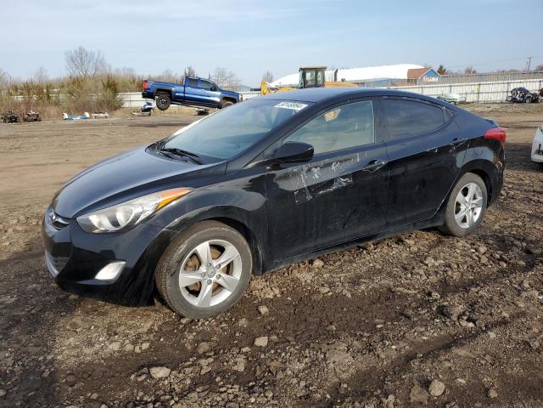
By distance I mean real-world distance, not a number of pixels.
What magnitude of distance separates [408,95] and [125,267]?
3110mm

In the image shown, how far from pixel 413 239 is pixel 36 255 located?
3931mm

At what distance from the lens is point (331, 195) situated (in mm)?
3562

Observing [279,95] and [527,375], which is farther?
[279,95]

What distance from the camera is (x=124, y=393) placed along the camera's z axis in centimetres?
246

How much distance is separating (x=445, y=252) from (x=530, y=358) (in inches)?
68.1

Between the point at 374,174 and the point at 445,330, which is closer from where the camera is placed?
the point at 445,330

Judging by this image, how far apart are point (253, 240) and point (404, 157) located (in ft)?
5.37

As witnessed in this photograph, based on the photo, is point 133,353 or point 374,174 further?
point 374,174

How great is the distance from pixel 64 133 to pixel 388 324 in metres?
18.3

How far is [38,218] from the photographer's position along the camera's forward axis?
18.6 ft

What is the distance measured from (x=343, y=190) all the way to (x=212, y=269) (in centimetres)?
125

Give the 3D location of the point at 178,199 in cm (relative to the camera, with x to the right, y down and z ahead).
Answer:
(-63, -3, 299)

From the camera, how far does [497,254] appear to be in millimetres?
4266

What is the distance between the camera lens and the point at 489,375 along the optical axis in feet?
8.40

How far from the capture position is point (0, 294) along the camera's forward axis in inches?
143

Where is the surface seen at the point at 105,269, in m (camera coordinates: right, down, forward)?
(-1.09, 0.43, 2.88)

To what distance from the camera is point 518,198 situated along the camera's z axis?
6098mm

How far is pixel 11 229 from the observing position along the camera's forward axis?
5.24m

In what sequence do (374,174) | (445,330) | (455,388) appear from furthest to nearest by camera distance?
(374,174)
(445,330)
(455,388)

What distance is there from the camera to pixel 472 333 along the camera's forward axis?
2977mm

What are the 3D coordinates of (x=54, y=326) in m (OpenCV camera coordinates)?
(-1.55, 0.88, 3.15)

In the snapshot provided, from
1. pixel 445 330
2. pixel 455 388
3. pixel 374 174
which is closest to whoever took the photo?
pixel 455 388
